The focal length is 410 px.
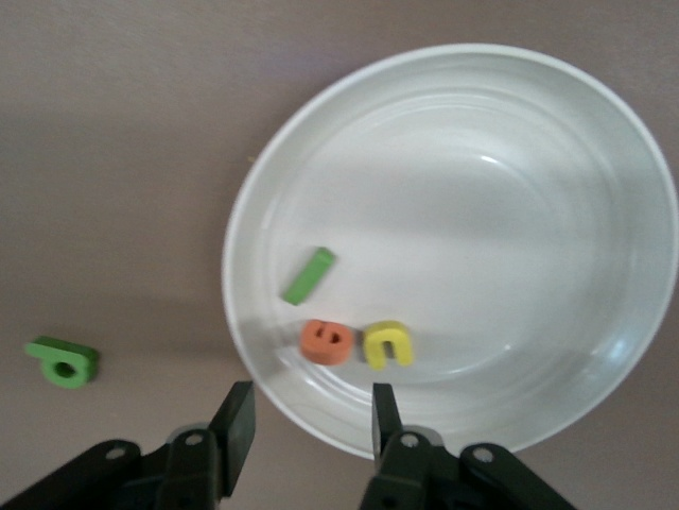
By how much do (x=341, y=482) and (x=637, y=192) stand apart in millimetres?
224

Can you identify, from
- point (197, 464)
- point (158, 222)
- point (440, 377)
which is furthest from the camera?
point (440, 377)

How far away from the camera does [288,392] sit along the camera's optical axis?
0.204 meters

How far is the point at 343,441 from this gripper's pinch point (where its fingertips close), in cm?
5.9

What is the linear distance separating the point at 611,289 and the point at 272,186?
0.165 meters

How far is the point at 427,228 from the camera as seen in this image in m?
0.194

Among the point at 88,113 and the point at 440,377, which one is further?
the point at 440,377

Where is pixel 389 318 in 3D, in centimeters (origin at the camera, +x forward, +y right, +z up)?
(21.0, 2.4, -3.1)

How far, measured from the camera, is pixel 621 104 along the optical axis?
15.3cm

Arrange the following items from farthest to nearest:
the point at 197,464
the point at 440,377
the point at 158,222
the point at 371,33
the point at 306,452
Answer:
1. the point at 306,452
2. the point at 440,377
3. the point at 158,222
4. the point at 371,33
5. the point at 197,464

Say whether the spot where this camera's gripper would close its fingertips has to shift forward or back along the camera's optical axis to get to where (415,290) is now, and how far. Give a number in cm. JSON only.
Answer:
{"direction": "forward", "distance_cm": 4.1}

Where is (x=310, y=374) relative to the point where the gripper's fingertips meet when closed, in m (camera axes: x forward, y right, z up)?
(0.050, -0.006, -0.002)

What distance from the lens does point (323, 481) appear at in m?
0.253

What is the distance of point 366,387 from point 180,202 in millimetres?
134

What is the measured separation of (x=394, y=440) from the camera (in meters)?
0.116

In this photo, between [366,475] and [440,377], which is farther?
[366,475]

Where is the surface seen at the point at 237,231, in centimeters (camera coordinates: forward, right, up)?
(17.1, -4.4, 1.1)

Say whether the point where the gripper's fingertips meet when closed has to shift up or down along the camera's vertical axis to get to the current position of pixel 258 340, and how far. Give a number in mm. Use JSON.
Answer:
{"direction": "up", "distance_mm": 20}

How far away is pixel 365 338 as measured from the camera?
20.8 centimetres

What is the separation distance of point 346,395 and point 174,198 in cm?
13.3

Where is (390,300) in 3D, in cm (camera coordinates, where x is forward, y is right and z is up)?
(20.7, 2.4, -2.2)

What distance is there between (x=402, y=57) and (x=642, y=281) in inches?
5.77

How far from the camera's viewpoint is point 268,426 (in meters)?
0.239

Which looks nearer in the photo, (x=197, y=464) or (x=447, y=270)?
(x=197, y=464)

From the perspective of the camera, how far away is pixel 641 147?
0.529 ft

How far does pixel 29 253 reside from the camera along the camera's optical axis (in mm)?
204

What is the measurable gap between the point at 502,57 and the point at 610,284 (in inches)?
4.64
